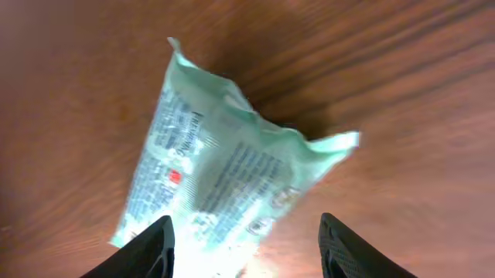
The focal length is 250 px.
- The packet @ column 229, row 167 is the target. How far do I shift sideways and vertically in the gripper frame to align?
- 0.6 centimetres left, 2.1 centimetres up
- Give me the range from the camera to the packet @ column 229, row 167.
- approx. 9.5 centimetres
